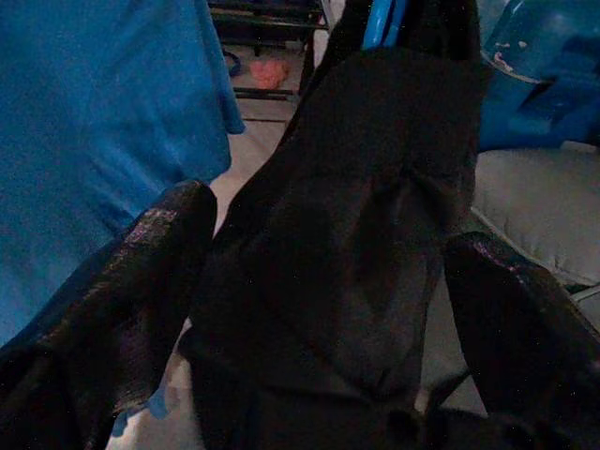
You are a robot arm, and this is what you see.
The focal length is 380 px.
- the spot at pixel (448, 260) ↔ the spot at pixel (546, 286) distance (mm): 32
- the spot at pixel (526, 126) camera distance (mm): 460
- depth at the spot at pixel (412, 194) (mm): 133
- the spot at pixel (570, 19) range from camera (mm): 378
- distance to the spot at pixel (505, 183) minus distance to the spot at pixel (503, 386) (mm): 329
- the spot at pixel (546, 286) distance to camera (mm): 69
- Euclidean distance the spot at pixel (570, 19) to the spot at pixel (412, 194) (mm): 387
- measured depth of the spot at pixel (448, 260) (mm): 101
